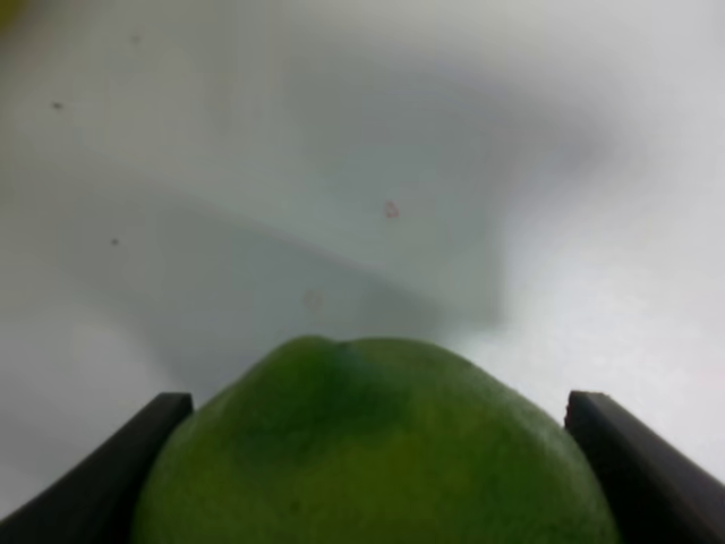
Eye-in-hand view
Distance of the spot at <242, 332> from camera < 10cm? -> no
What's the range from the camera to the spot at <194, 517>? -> approx. 8.1cm
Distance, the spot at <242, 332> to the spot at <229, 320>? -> approx. 0.4cm
